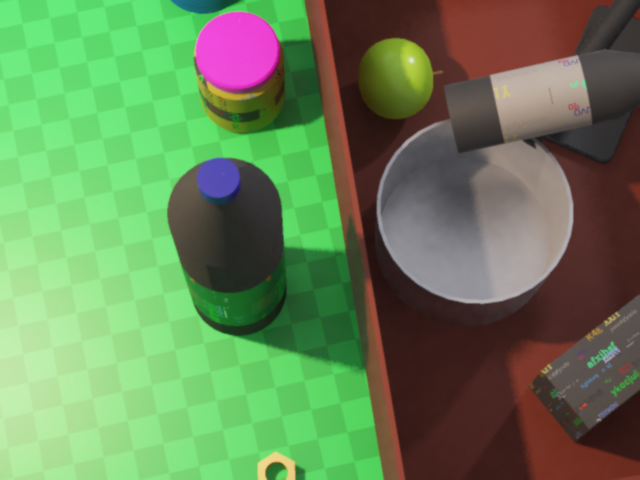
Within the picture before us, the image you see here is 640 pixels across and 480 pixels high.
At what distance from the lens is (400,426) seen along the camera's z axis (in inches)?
49.62

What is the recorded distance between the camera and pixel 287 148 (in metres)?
1.34

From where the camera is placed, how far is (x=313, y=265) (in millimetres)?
1306

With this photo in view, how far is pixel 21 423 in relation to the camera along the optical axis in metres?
1.26

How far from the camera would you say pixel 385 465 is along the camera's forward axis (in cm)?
120.1

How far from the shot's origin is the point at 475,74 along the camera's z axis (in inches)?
53.50

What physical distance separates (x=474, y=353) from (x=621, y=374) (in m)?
0.14

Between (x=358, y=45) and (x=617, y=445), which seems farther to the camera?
(x=358, y=45)

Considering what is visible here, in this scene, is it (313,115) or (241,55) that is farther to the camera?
(313,115)

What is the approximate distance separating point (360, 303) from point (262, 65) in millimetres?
228

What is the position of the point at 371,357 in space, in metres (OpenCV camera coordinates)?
(0.043, 0.098, 1.183)

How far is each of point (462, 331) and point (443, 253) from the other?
0.245 feet

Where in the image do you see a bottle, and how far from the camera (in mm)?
[230,244], 1047 mm

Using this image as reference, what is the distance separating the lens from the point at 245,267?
107.6 centimetres

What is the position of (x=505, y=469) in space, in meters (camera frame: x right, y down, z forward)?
(0.164, 0.203, 1.250)

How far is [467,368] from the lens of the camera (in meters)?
1.28

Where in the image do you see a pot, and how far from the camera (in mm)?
(477, 215), 1314 mm

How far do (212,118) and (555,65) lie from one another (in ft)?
1.10
